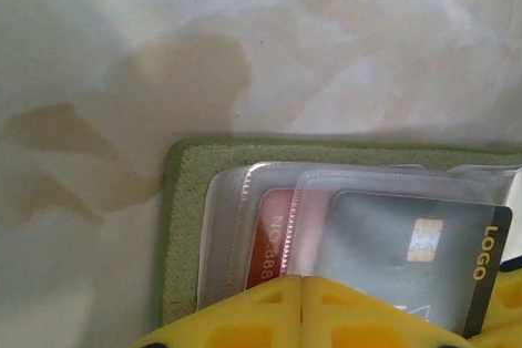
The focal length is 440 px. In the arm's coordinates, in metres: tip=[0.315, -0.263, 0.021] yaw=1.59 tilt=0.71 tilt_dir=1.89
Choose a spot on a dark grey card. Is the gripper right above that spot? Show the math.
Dark grey card: pixel (416, 246)
Going straight down, the gripper lands at: (277, 281)
Error right in the image ≈ 0.029 m
Error up in the image ≈ 0.006 m
Image right, in the arm's axes = (cos(yaw), sin(yaw)) = (cos(1.59), sin(1.59)) = (-0.019, 1.000)
Image up, in the arm's axes = (-sin(yaw), cos(yaw)) = (-1.000, -0.019)
Move = error right · image right + error up · image up = 0.029 · (-0.019, 1.000) + 0.006 · (-1.000, -0.019) = (-0.007, 0.029) m
Goal = tip + move = (0.315, -0.263) + (-0.007, 0.029) = (0.308, -0.234) m
Distance to move = √((-0.007)² + 0.029²) = 0.030 m
Lined up (within 0.02 m)? 0.030 ≥ 0.02, so no
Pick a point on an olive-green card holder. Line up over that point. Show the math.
Olive-green card holder: pixel (185, 203)
Going straight down, the gripper lands at: (277, 281)
Error right in the image ≈ -0.022 m
Error up in the image ≈ 0.025 m
Image right, in the arm's axes = (cos(yaw), sin(yaw)) = (cos(1.59), sin(1.59)) = (-0.019, 1.000)
Image up, in the arm's axes = (-sin(yaw), cos(yaw)) = (-1.000, -0.019)
Move = error right · image right + error up · image up = -0.022 · (-0.019, 1.000) + 0.025 · (-1.000, -0.019) = (-0.025, -0.022) m
Goal = tip + move = (0.315, -0.263) + (-0.025, -0.022) = (0.290, -0.285) m
Distance to move = √((-0.025)² + (-0.022)²) = 0.033 m
Lined up already (within 0.02 m)? 0.033 ≥ 0.02, so no
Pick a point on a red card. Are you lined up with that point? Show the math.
Red card: pixel (266, 237)
Going straight down, the gripper lands at: (277, 281)
Error right in the image ≈ -0.008 m
Error up in the image ≈ 0.016 m
Image right, in the arm's axes = (cos(yaw), sin(yaw)) = (cos(1.59), sin(1.59)) = (-0.019, 1.000)
Image up, in the arm's axes = (-sin(yaw), cos(yaw)) = (-1.000, -0.019)
Move = error right · image right + error up · image up = -0.008 · (-0.019, 1.000) + 0.016 · (-1.000, -0.019) = (-0.016, -0.008) m
Goal = tip + move = (0.315, -0.263) + (-0.016, -0.008) = (0.299, -0.271) m
Distance to move = √((-0.016)² + (-0.008)²) = 0.018 m
Lined up (within 0.02 m)? 0.018 < 0.02, so yes
